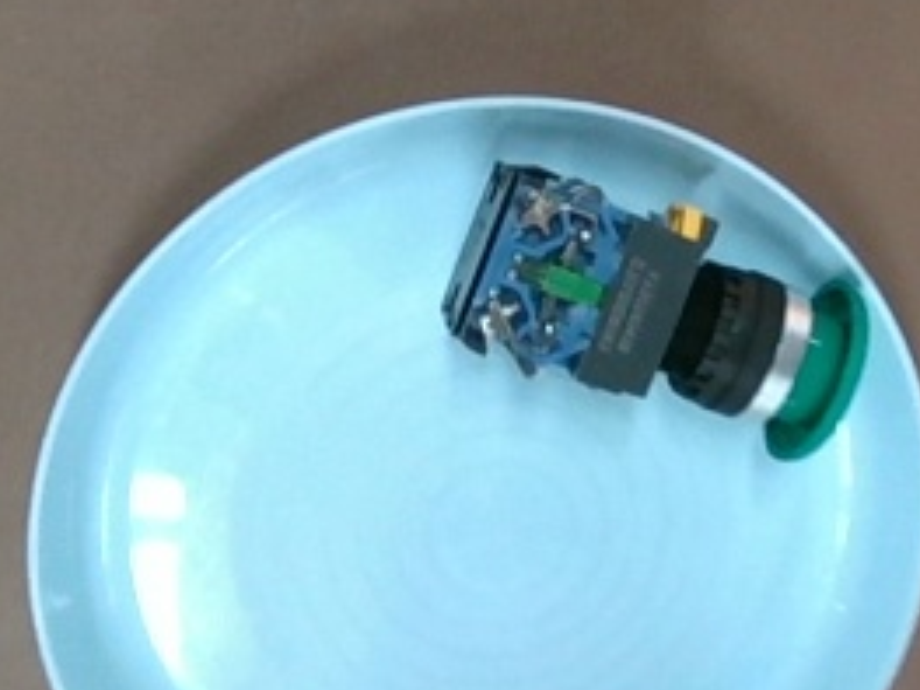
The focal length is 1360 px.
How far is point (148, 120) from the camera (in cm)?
25.4
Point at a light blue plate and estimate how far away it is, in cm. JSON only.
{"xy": [323, 534], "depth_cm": 28.1}
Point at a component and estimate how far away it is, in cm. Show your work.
Location: (592, 288)
Endpoints: (466, 243), (859, 372)
Size in pixels = √((859 - 466)² + (372 - 243)²) = 414 px
Physical size ≈ 7.9 cm
Depth = focal length × physical size / size in pixels = 1360 × 7.9 / 414 = 26.0 cm
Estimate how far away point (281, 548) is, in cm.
28.0
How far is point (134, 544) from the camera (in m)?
0.272
